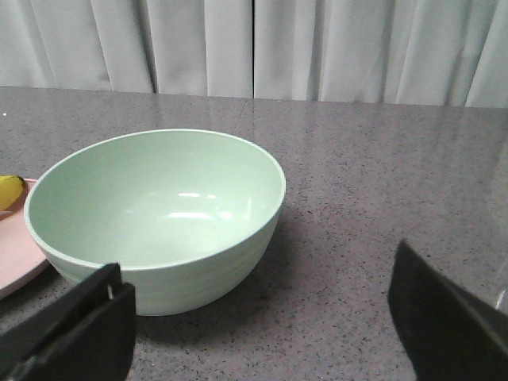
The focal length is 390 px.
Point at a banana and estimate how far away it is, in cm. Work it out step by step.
Position in the image: (14, 182)
Endpoints: (12, 175), (12, 203)
Size in pixels = 203 - 175 = 28 px
Physical size ≈ 3.2 cm
Depth = focal length * physical size / size in pixels = 390 * 3.2 / 28 = 44.6 cm
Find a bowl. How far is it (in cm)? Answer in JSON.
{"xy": [177, 205], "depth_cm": 40.9}
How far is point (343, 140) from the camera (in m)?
0.595
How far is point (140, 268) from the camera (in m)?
0.229
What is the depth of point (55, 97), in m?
0.759
